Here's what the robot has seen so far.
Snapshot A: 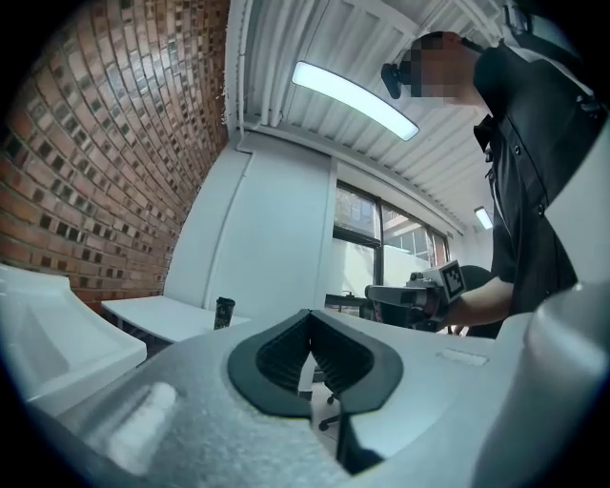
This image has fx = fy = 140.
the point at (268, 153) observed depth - 1.49 metres.
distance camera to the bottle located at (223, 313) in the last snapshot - 0.55 metres.
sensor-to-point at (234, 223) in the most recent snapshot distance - 1.19 metres.
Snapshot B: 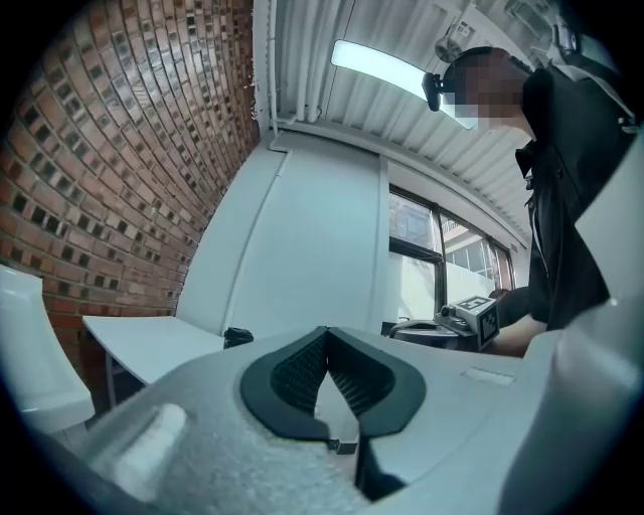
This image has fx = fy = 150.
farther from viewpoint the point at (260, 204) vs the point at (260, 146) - The point at (260, 146).
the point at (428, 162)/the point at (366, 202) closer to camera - The point at (366, 202).
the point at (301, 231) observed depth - 1.06 metres.
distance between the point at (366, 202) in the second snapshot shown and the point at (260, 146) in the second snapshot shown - 1.18 metres.
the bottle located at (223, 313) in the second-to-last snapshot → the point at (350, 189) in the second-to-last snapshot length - 2.18 metres.
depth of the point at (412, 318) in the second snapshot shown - 1.33 metres.
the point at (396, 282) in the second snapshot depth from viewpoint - 1.43 metres.
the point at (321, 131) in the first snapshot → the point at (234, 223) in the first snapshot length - 1.59 metres.
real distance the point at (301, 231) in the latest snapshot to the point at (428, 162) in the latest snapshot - 1.80 metres.
